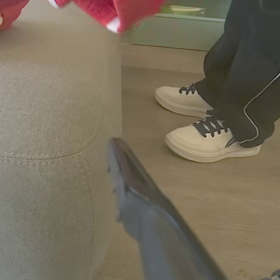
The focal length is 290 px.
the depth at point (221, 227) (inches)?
Around 28.8 in
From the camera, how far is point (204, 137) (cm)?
Around 88.5 cm
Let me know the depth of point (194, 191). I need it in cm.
Around 80.2 cm
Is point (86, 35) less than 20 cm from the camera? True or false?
False
